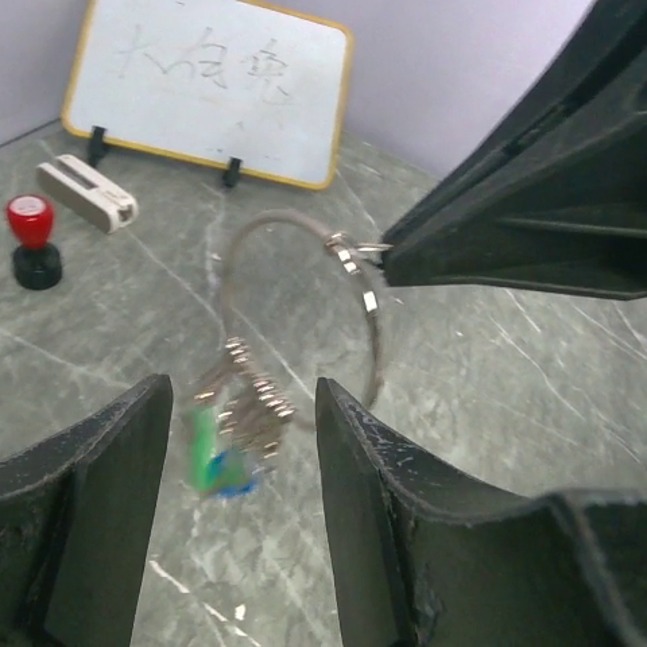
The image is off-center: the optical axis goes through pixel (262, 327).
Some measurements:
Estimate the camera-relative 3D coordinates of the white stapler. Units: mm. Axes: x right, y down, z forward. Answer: [-171, -131, 499]
